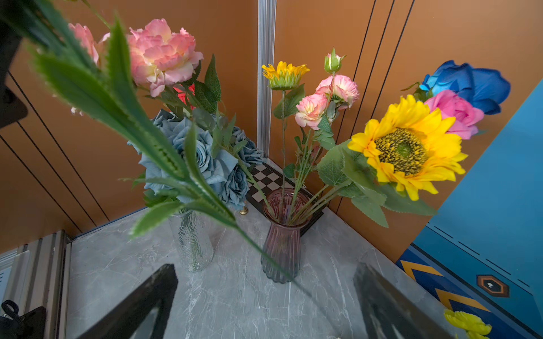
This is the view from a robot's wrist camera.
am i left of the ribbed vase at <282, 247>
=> yes
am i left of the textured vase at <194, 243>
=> no
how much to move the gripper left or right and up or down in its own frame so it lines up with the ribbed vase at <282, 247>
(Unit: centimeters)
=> right 3.4 cm, down 23.6 cm
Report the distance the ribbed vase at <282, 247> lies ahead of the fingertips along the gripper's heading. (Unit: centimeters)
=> 22.6 cm
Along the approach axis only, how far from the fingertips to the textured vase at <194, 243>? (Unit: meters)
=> 0.254 m
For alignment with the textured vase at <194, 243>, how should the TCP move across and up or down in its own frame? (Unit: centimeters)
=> left 16.7 cm, down 25.8 cm
